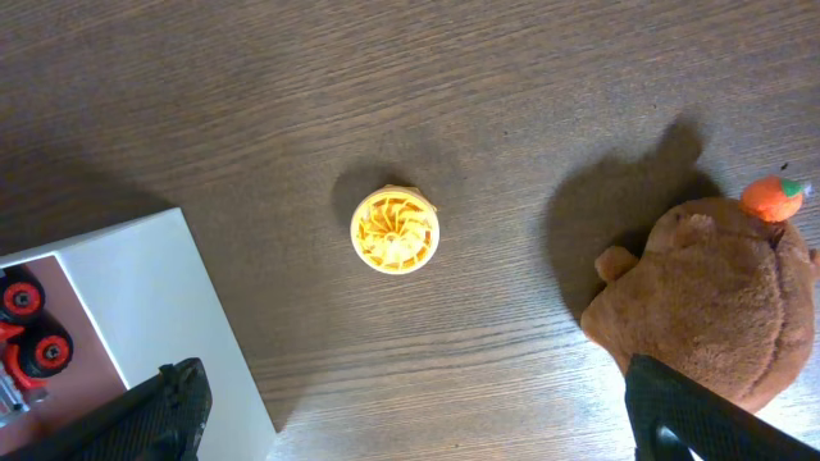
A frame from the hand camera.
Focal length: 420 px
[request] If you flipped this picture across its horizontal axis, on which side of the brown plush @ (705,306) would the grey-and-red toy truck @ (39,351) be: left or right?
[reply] Left
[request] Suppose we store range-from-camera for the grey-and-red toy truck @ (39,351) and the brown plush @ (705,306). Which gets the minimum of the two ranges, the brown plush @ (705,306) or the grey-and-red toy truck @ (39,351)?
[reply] The brown plush
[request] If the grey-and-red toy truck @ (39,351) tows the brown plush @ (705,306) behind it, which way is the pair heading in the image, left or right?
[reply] Left
